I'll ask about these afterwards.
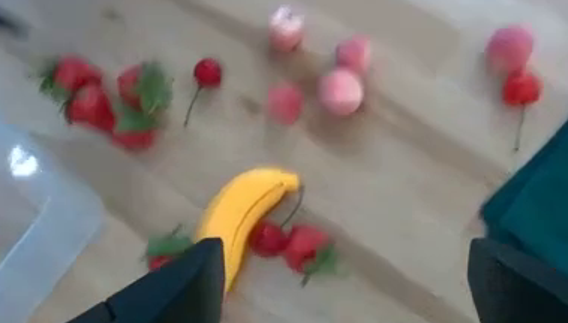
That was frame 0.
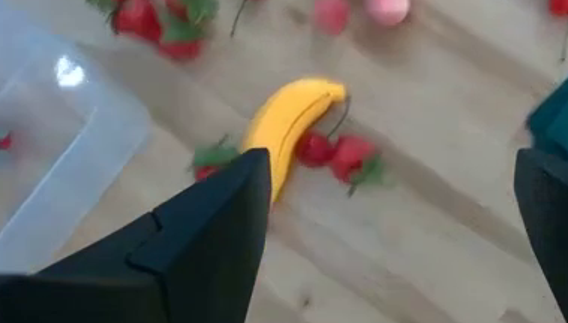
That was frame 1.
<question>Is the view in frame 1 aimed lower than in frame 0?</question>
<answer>Yes</answer>
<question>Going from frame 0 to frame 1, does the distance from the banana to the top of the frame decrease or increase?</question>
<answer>Decrease</answer>
